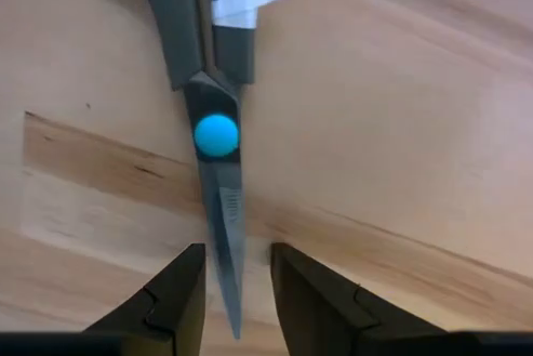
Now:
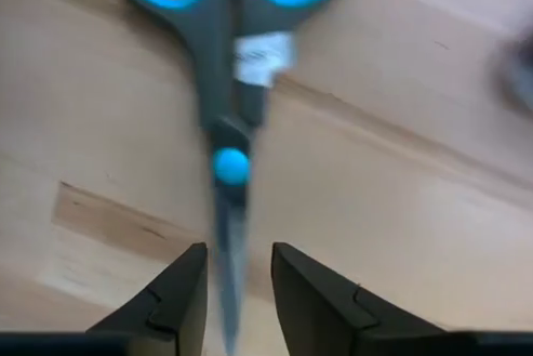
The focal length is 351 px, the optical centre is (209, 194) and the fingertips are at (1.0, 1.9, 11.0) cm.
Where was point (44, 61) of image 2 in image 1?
out of view
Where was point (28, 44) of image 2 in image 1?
out of view
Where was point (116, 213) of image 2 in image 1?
[98, 149]
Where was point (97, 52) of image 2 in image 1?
out of view
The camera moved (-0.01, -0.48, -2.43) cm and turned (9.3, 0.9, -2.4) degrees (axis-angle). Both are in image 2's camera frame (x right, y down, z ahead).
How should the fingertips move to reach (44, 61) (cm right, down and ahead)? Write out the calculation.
Match in image 1: out of view, so can't triangulate
Depth by eye ~ 11.3 cm
Right of the camera = (x - centre x) * depth / focal length = (44 - 209) * 11.3 / 351 = -5.3 cm
Down from the camera = (y - centre y) * depth / focal length = (61 - 194) * 11.3 / 351 = -4.3 cm
Offset = (right, down, depth) - fingertips = (-5.3, -4.3, 11.3) - (1.0, 1.9, 11.0) = (-6.3, -6.2, 0.3) cm
Between the fingers? no
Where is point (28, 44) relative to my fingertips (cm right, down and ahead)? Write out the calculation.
Match in image 1: out of view, so can't triangulate
Depth by eye ~ 11.2 cm
Right of the camera = (x - centre x) * depth / focal length = (28 - 209) * 11.2 / 351 = -5.8 cm
Down from the camera = (y - centre y) * depth / focal length = (44 - 194) * 11.2 / 351 = -4.8 cm
Offset = (right, down, depth) - fingertips = (-5.8, -4.8, 11.2) - (1.0, 1.9, 11.0) = (-6.8, -6.7, 0.2) cm
Between the fingers? no
